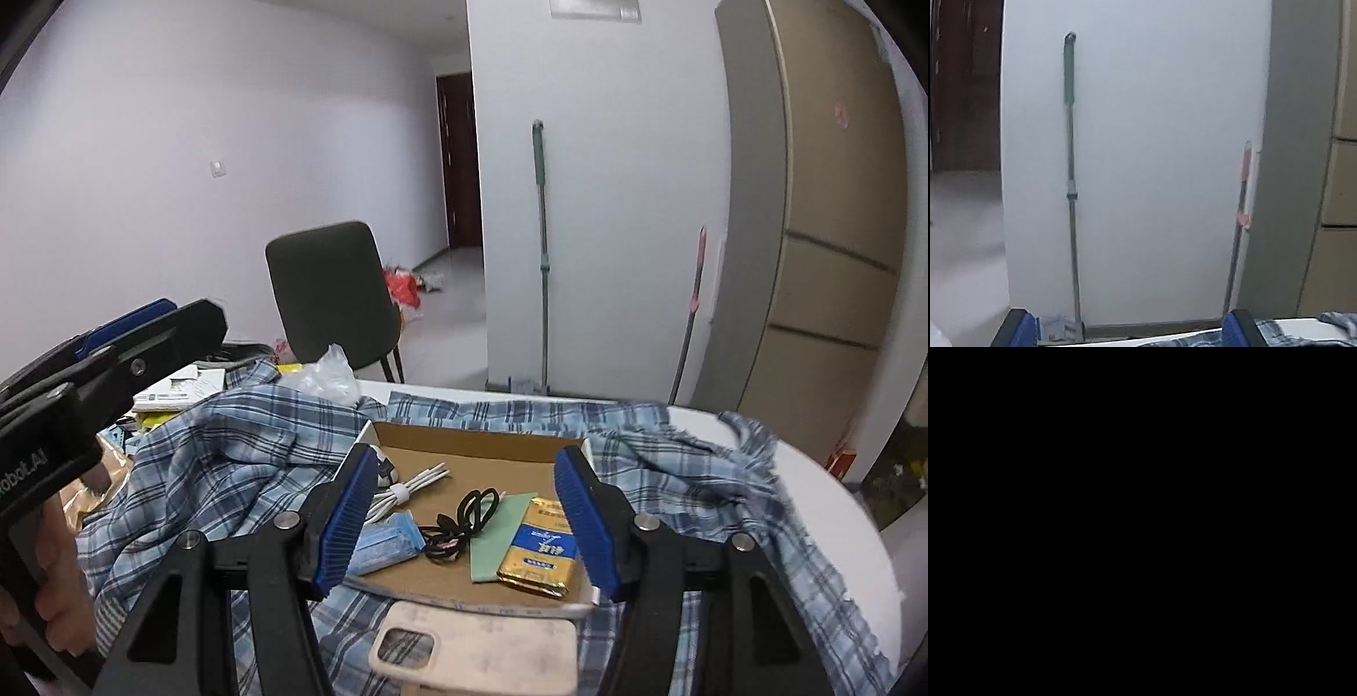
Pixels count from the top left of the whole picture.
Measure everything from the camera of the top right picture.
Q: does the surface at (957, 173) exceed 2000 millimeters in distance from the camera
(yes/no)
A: Yes
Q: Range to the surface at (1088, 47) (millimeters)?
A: About 1298 millimeters
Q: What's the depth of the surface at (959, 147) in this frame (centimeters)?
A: About 379.1 centimeters
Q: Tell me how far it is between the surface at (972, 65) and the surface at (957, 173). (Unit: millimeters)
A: About 1150 millimeters
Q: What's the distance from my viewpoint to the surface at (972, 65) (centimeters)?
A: About 361.5 centimeters
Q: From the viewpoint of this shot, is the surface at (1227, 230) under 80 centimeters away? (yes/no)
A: No
